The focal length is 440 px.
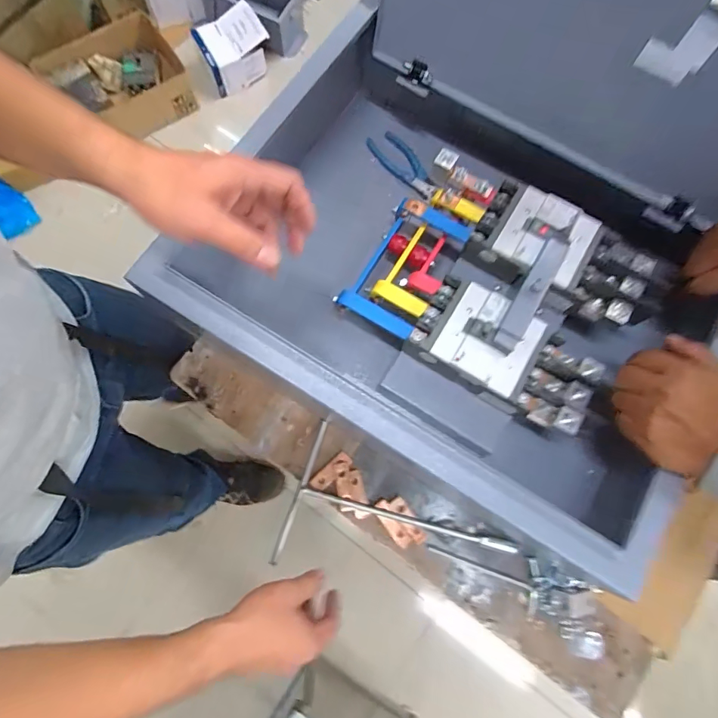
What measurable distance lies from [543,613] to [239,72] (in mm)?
1627

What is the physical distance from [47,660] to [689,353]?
608mm

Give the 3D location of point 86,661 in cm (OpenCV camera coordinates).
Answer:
(-20.0, 22.2, 32.4)

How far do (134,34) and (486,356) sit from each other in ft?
5.373

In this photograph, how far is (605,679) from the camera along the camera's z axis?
0.526 m

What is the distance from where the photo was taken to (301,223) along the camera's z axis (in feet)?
1.212

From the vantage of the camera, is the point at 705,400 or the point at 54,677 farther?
the point at 705,400

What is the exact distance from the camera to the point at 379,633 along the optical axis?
1.161m

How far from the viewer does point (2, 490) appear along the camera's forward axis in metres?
0.325

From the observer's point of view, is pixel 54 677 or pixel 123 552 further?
pixel 123 552

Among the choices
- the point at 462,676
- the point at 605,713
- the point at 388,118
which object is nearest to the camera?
the point at 605,713

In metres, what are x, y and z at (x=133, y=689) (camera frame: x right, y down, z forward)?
(-0.162, 0.237, 0.317)

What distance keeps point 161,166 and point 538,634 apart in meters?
0.628

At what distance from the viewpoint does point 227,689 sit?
105.9 centimetres

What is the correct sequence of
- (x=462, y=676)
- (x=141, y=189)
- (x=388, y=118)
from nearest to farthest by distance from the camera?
(x=141, y=189) < (x=388, y=118) < (x=462, y=676)

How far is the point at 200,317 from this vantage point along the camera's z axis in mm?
468

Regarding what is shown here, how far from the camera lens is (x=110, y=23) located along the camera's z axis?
1.397 meters

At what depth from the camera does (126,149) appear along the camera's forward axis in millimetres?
296

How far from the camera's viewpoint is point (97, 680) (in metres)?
0.314

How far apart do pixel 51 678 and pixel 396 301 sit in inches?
18.15

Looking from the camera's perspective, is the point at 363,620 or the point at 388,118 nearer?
the point at 388,118

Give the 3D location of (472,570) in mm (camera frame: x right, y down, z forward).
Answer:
(142, 265, 552)

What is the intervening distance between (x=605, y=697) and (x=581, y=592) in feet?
0.383
